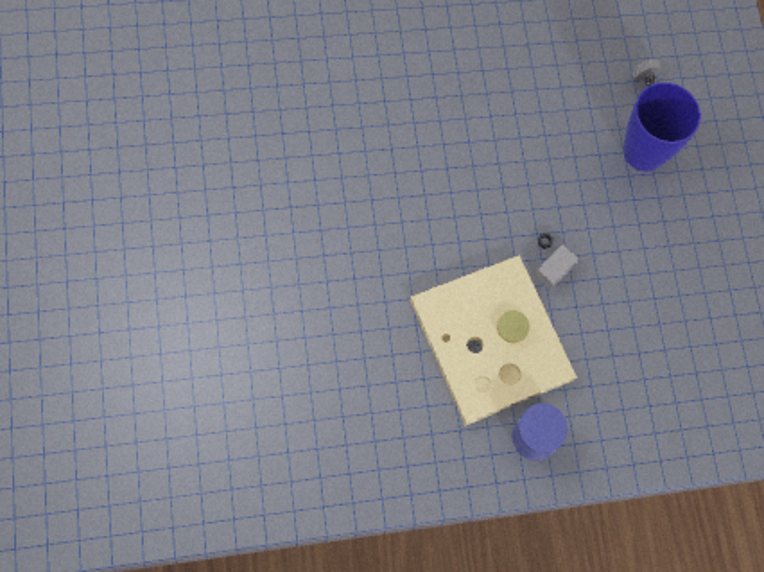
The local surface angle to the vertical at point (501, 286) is 90°.
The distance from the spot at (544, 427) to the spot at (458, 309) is 137 millimeters.
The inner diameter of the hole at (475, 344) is 16 millimeters.
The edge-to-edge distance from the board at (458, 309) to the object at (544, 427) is 12 millimeters.
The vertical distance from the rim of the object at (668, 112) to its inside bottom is 89 millimeters.
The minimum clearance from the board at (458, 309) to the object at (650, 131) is 147 millimeters.
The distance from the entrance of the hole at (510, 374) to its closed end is 7 millimeters.
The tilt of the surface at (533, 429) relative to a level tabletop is 0°.
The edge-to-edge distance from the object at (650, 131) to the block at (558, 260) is 111 millimeters.
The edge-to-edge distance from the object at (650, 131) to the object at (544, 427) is 256 millimeters.
